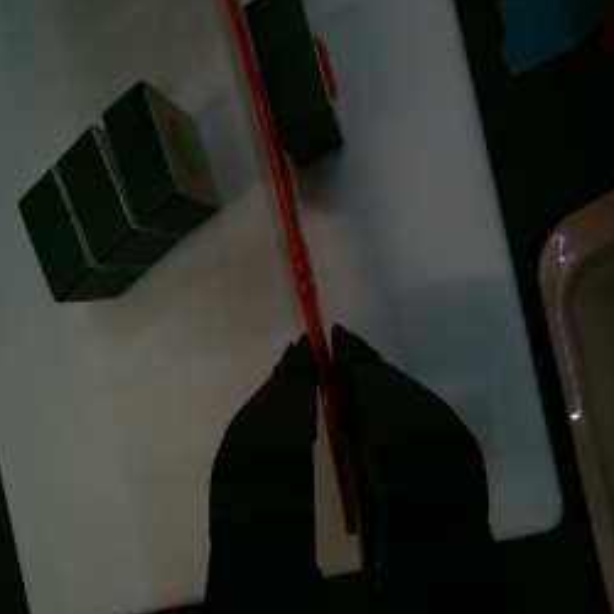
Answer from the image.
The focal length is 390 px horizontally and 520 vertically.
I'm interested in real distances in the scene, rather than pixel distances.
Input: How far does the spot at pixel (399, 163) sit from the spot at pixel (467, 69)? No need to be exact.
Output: 4 cm
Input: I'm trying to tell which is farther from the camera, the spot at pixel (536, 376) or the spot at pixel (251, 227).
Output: the spot at pixel (251, 227)
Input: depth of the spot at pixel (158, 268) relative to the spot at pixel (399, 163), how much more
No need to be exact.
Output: 3 cm
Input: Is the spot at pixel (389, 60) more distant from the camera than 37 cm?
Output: no
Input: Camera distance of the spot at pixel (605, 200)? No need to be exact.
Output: 15 cm
